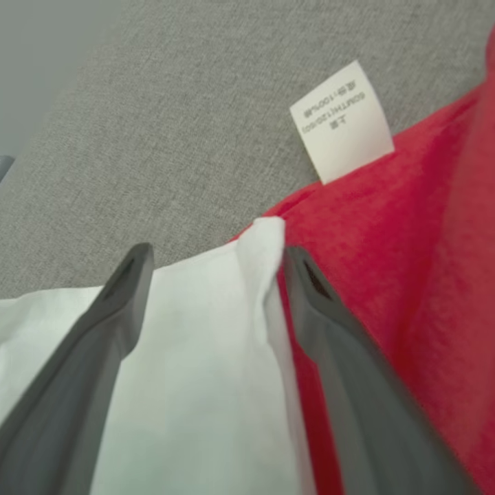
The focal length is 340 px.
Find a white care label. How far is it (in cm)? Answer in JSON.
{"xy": [338, 115], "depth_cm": 11.1}
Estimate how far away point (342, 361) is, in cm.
6.8
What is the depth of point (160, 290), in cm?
12.5
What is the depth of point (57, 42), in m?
0.474
